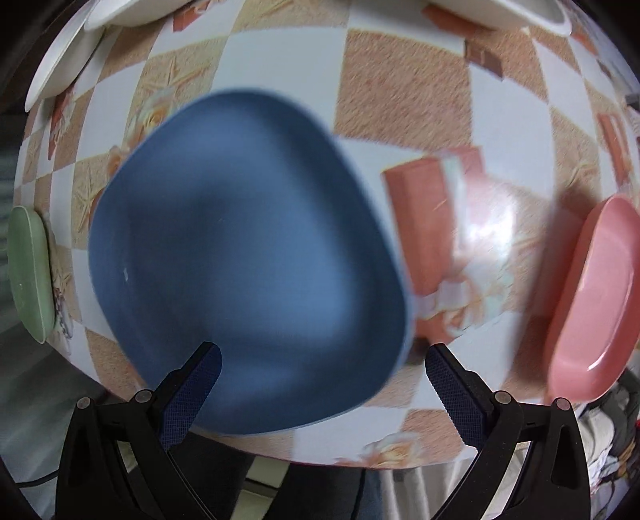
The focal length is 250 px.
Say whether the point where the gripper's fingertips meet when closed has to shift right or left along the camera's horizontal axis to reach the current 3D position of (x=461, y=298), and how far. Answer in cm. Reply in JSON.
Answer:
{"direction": "right", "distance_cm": 6.5}

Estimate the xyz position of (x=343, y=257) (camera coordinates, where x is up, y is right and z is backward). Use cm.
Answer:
(0.6, 0.9, -10.0)

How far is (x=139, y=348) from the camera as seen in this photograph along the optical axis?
4.06 inches

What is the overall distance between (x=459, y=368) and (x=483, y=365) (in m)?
0.054

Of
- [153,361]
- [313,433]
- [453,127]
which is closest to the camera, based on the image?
[453,127]

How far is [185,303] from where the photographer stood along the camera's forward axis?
0.343 ft

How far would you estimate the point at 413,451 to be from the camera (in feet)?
0.421

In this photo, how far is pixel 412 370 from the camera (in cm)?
11.3

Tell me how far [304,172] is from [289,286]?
0.157 ft

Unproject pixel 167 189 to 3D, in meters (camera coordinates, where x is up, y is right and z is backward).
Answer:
(0.039, -0.072, -0.094)

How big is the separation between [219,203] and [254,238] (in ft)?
0.071

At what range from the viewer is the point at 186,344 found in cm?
10.8

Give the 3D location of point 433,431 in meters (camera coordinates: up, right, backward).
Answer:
(-0.102, 0.072, -0.123)

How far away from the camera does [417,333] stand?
0.108 metres

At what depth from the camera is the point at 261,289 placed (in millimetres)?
104

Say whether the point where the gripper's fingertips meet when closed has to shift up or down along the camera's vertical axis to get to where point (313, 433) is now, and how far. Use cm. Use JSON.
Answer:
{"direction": "down", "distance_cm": 6.0}

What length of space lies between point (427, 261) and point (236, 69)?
12.6 cm

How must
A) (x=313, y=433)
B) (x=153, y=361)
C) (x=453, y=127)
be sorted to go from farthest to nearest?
(x=313, y=433)
(x=153, y=361)
(x=453, y=127)

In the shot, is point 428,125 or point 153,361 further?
point 153,361

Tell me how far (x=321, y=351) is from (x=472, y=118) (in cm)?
13.1

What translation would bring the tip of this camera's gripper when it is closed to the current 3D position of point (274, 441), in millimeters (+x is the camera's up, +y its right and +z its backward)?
(-71, -32, 0)

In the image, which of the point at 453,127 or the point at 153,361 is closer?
the point at 453,127

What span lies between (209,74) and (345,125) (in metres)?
0.074

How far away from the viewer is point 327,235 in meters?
0.099

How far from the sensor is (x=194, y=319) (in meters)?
0.106

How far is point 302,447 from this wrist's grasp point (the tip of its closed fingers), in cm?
7.7

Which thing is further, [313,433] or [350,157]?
[313,433]
